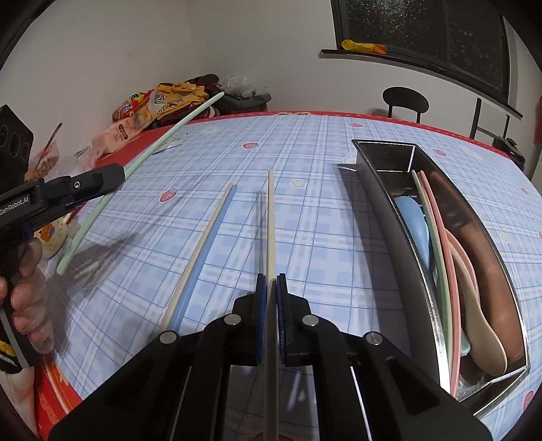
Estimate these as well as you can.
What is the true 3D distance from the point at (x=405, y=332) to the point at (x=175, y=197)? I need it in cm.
~28.4 cm

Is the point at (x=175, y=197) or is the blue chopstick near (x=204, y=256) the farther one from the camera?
the point at (x=175, y=197)

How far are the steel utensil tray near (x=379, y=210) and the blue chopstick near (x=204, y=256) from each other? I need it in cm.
~16.3 cm

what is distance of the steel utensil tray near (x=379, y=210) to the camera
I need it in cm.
~17.2 cm

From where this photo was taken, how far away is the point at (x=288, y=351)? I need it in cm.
~6.6 cm

